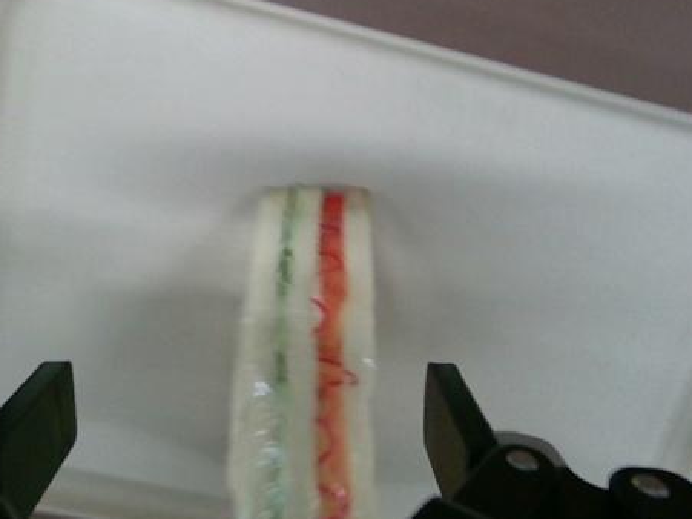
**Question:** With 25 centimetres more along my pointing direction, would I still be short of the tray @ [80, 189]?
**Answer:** No

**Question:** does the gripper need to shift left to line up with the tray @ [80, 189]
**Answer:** Yes

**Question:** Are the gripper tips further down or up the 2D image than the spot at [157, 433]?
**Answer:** Up

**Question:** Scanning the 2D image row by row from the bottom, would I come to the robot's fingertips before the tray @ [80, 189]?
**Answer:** Yes

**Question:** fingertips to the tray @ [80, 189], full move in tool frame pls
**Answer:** Left by 8.7 centimetres, then up by 3.0 centimetres, then forward by 11.5 centimetres

